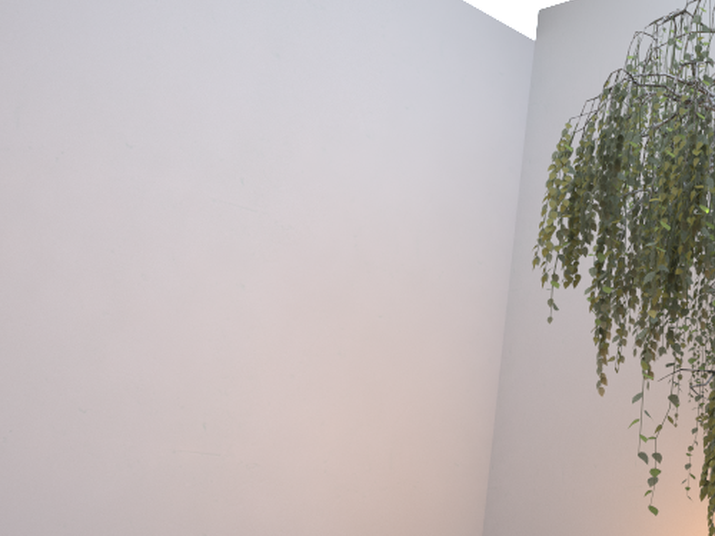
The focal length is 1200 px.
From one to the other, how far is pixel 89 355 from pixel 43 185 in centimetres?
54

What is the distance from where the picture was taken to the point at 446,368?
5.19m

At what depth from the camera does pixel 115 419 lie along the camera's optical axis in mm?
4313

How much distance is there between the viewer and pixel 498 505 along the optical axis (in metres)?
5.17

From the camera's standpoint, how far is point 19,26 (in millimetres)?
4299

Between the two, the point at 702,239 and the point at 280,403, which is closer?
the point at 702,239

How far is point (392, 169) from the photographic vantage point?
5.13m

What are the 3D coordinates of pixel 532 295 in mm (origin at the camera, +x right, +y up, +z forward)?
(721, -111, 5325)

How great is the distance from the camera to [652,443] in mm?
4592

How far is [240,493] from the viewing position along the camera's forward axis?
4.55 metres

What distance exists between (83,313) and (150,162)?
22.1 inches

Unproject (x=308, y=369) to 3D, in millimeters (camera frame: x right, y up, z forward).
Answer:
(-172, -378, 4775)

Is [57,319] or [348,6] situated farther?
[348,6]

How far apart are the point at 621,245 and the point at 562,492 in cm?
204

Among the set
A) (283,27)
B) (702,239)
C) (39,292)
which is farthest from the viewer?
(283,27)

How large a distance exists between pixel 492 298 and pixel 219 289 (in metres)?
1.29

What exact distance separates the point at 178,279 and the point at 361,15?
134 centimetres

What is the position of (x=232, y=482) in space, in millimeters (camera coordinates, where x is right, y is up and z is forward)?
(-407, -749, 4533)

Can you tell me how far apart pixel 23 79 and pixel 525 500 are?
93.3 inches

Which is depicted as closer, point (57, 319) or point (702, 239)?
point (702, 239)

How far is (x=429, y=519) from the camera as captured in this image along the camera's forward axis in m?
5.04

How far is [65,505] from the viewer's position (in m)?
4.19

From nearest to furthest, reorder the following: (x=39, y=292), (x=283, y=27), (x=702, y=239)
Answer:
(x=702, y=239)
(x=39, y=292)
(x=283, y=27)
